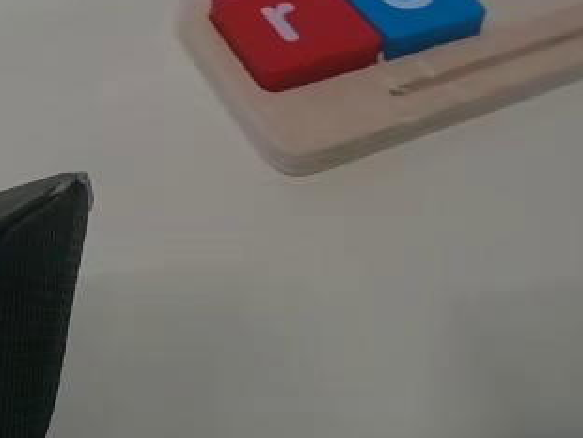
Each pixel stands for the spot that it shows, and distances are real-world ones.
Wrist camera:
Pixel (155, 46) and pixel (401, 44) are six centimetres apart.
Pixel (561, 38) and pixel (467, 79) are four centimetres apart.
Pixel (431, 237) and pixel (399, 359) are three centimetres apart.
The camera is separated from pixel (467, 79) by eighteen centimetres.
